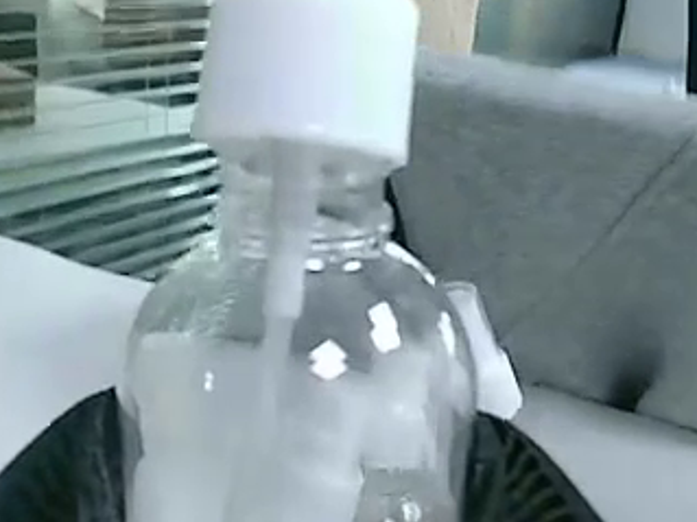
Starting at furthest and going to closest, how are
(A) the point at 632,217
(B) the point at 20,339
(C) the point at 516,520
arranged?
(B) the point at 20,339 → (A) the point at 632,217 → (C) the point at 516,520

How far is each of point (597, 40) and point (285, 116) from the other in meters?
1.971

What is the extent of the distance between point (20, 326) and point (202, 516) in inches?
19.71

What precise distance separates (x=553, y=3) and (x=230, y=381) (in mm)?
1770

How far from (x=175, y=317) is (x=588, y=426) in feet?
1.457

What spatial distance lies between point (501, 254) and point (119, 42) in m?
0.634

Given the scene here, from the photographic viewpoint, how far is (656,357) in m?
0.485

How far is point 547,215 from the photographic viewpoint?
468mm

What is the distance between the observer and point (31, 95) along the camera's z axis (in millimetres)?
913

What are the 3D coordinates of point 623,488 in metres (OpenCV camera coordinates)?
(0.134, 0.111, 0.482)

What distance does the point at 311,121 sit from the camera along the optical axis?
111mm

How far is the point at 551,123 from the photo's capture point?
0.438 m

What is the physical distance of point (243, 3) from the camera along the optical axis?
0.371 feet

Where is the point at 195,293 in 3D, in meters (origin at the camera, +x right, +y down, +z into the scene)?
(-0.019, 0.004, 0.123)

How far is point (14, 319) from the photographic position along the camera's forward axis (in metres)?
0.599

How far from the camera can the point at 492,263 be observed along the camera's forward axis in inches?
19.32

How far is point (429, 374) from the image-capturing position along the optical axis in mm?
124

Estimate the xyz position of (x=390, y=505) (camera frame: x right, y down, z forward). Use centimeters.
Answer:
(0.5, 3.1, 12.3)

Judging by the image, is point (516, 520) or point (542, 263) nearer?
point (516, 520)

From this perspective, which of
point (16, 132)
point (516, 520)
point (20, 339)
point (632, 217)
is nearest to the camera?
point (516, 520)

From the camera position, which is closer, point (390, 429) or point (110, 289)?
point (390, 429)

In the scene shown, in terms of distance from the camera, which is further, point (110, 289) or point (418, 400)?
point (110, 289)

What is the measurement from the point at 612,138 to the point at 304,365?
34.4cm
